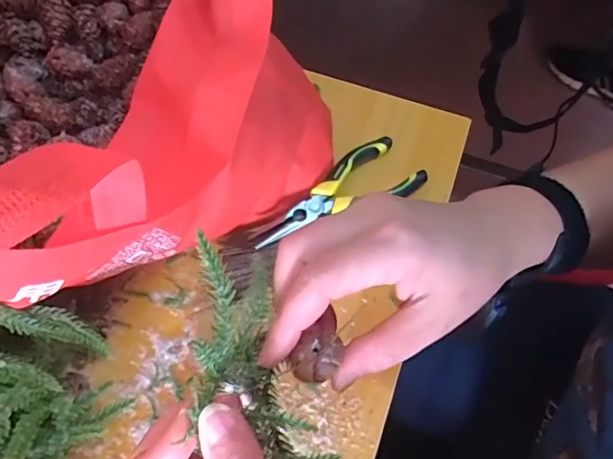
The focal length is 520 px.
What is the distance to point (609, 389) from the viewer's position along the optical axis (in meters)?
0.233

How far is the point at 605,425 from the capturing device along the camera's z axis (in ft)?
0.747

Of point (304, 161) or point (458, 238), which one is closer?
point (458, 238)

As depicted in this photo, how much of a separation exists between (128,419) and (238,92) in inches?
9.24

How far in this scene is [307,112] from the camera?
0.430m

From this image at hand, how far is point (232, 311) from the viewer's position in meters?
0.406

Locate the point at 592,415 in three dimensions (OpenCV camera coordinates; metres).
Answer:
(0.132, 0.085, 0.236)

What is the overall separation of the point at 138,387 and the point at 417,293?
0.241 meters

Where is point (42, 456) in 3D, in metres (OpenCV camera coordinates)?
(-0.154, 0.132, 0.327)

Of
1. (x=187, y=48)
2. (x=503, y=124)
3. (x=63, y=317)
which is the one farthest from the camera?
(x=503, y=124)

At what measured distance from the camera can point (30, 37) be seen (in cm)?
42.3

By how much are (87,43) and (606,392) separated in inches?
17.16

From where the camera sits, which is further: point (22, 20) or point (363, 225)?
point (22, 20)

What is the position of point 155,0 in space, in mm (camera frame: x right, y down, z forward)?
(-125, -193, 429)

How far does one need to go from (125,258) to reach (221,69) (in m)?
0.137

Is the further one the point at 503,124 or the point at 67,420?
the point at 503,124

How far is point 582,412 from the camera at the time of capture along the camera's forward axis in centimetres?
24.3

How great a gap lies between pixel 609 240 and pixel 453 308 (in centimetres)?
15.3

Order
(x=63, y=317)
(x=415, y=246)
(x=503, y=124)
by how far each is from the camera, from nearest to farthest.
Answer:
(x=415, y=246)
(x=63, y=317)
(x=503, y=124)

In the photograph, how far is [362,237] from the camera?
215 millimetres

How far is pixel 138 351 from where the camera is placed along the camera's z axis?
0.395 meters

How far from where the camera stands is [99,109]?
0.424 meters

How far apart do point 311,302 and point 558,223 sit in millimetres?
149
